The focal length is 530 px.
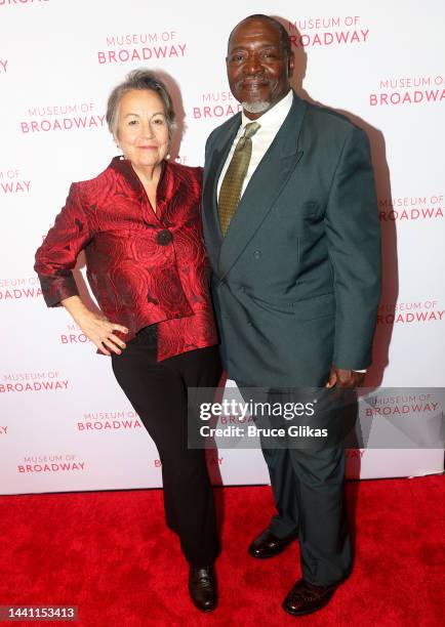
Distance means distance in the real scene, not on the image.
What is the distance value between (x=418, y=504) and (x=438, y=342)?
79 centimetres

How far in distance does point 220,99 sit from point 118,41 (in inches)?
18.0

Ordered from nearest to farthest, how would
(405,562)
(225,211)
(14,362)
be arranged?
(225,211)
(405,562)
(14,362)

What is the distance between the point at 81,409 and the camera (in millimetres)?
2689

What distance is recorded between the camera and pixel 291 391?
1.83 metres

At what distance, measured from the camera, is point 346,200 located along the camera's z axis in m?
1.56

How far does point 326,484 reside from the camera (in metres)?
1.88

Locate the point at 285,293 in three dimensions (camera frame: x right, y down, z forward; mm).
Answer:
(207, -66, 1728)

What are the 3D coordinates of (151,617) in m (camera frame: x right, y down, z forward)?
(-0.28, 1.19, 2.06)

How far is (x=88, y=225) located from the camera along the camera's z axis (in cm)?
181

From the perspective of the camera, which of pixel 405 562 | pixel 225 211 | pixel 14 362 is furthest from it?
pixel 14 362

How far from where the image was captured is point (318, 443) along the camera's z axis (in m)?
1.84

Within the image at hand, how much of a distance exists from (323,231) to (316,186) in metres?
0.16

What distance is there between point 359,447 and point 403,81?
1756 mm

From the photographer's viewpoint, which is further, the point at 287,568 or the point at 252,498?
the point at 252,498

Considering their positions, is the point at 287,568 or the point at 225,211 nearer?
the point at 225,211

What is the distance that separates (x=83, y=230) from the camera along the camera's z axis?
5.97 feet

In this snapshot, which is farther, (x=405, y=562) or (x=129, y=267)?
(x=405, y=562)

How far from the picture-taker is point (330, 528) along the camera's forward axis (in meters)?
1.94

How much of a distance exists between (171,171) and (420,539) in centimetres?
190

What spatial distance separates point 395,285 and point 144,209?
1.26 m

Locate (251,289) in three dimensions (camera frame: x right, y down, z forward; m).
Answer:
(0.10, -0.08, 1.76)

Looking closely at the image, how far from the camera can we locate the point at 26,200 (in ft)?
7.53
